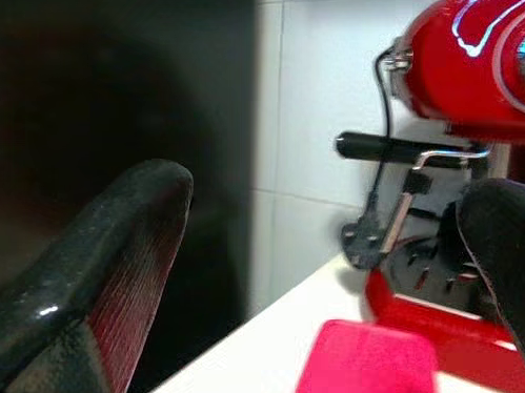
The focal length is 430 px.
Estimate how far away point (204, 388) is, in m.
0.279
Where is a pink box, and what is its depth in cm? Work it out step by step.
Pixel: (363, 362)
Edges: (306, 361), (437, 361)
Apparent size = 437 - 306 = 131 px
Real size: about 7.0 cm
Depth = focal length * real size / apparent size = 430 * 7.0 / 131 = 23.0 cm
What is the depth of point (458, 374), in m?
0.300
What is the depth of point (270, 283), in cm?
67.0
